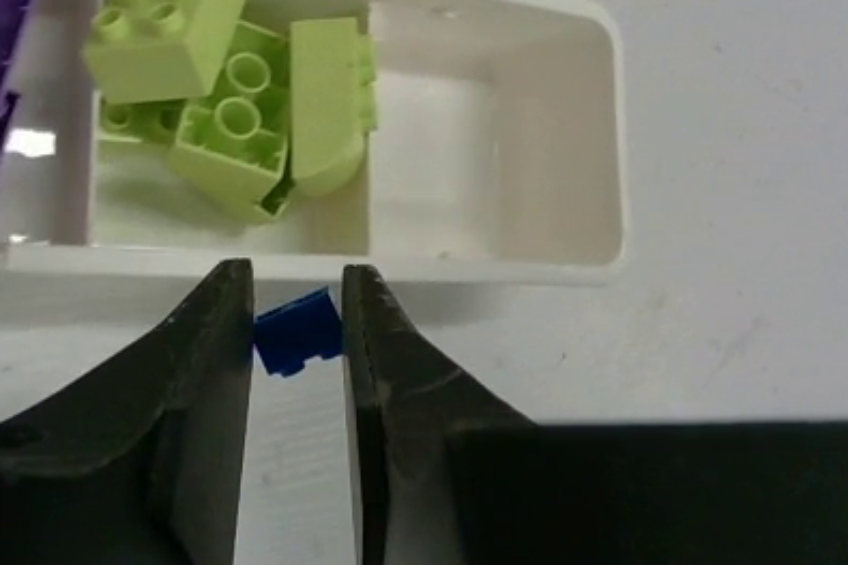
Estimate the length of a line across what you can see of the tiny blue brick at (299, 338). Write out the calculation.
True size ~ 1.0 cm
Opposite edges: (285, 303), (309, 361)
Size in pixels = sqrt((309 - 285)**2 + (361 - 303)**2) = 63 px
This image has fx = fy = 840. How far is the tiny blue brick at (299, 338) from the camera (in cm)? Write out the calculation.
Distance = focal length * true size / size in pixels = 840 * 1.0 / 63 = 13.3 cm
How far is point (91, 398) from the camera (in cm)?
8.6
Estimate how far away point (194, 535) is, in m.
0.081
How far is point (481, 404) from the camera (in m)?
0.085
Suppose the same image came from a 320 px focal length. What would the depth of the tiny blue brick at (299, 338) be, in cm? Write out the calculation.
Distance = focal length * true size / size in pixels = 320 * 1.0 / 63 = 5.1 cm
